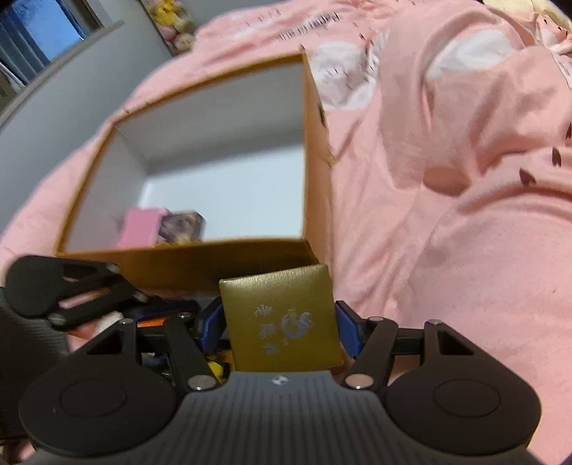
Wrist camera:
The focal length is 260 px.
The small printed box at pixel (182, 224) has a depth from the camera of thirty centimetres.
The distance between the lens and the gold box at pixel (282, 318) is twelve centimetres.
The z-distance from the camera to the spot at (350, 270) is twenty-two centimetres.
The depth of the spot at (346, 202) is twenty-seven centimetres.
Comparing the spot at (293, 251) with the spot at (388, 343), the nearer to the camera is the spot at (388, 343).
Relative to the camera, the spot at (169, 150) is deeper than the spot at (217, 105) by eight centimetres.
Measured point to point, the gold box at pixel (282, 318) and the small printed box at pixel (182, 224) are twenty-two centimetres apart.
